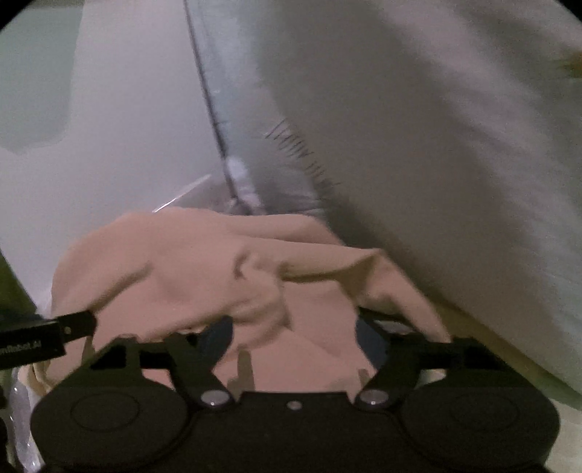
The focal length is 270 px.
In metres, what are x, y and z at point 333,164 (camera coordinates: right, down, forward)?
(0.039, -0.099, 0.274)

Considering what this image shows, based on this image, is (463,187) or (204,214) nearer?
(463,187)

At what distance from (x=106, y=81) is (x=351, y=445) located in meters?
0.457

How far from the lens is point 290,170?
33.7 cm

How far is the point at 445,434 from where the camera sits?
0.131ft

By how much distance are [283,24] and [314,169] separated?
17.1 cm

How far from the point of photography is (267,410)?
52mm

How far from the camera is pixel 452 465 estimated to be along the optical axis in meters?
0.032

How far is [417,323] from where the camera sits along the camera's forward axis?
10.02 inches

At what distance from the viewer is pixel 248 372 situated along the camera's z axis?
0.576 ft

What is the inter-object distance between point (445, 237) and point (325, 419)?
0.214 m

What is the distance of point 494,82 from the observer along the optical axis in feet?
0.362

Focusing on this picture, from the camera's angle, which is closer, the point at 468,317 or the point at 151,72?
the point at 468,317

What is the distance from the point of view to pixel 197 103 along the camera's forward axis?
0.380m

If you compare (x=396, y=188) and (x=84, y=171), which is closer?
(x=396, y=188)

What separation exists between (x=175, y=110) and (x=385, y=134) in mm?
338

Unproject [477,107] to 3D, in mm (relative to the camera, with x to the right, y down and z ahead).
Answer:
(120, -99, 130)

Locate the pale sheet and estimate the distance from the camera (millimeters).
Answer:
[418, 146], 183 millimeters
